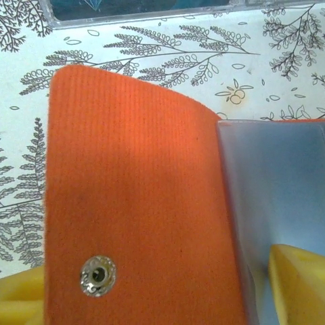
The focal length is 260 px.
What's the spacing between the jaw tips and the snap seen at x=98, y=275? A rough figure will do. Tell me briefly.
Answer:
Approximately 4 cm.
